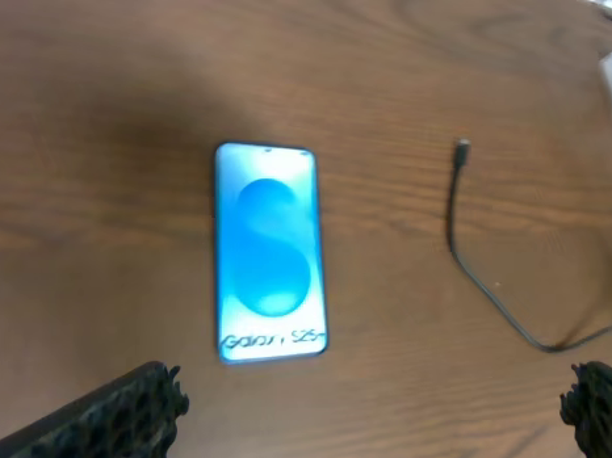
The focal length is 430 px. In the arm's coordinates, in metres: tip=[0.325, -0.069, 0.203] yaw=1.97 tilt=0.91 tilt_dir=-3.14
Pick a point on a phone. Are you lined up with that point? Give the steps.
Phone: pixel (268, 248)
Spot straight below the gripper: (222, 391)
Error right in the picture ~ 0.018 m
Error up in the picture ~ 0.094 m
Picture right, in the arm's axes = (cos(yaw), sin(yaw)) = (cos(1.97), sin(1.97)) = (-0.389, 0.921)
Picture up, in the arm's axes = (-sin(yaw), cos(yaw)) = (-0.921, -0.389)
Move = error right * picture right + error up * picture up = 0.018 * (-0.389, 0.921) + 0.094 * (-0.921, -0.389) = (-0.094, -0.020) m
Goal = tip + move = (0.325, -0.069) + (-0.094, -0.020) = (0.231, -0.089) m
Distance to move = sqrt((-0.094)**2 + (-0.020)**2) = 0.096 m
Lined up (within 0.02 m)? 0.096 >= 0.02, so no
